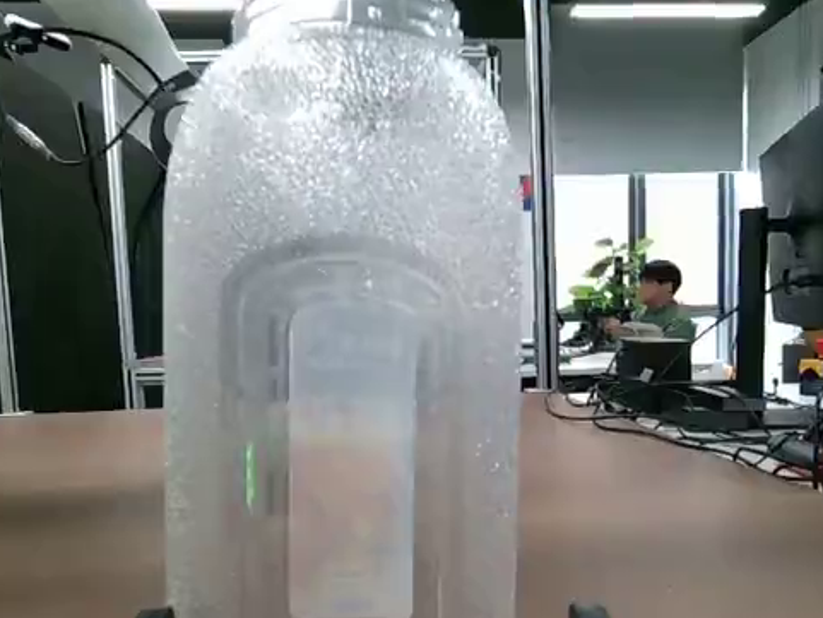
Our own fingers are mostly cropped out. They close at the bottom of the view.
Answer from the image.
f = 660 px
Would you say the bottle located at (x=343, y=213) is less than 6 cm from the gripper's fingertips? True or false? False
